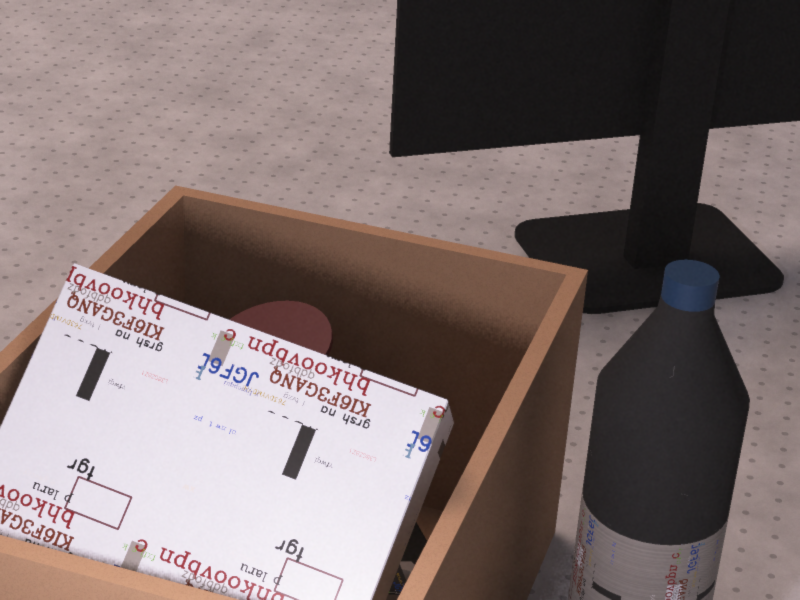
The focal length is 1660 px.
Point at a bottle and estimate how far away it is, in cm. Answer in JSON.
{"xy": [662, 453], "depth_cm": 92.7}
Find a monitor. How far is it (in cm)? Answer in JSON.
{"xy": [603, 92], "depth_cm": 146.3}
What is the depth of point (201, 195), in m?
1.165
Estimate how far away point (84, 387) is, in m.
0.891
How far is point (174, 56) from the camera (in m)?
1.945
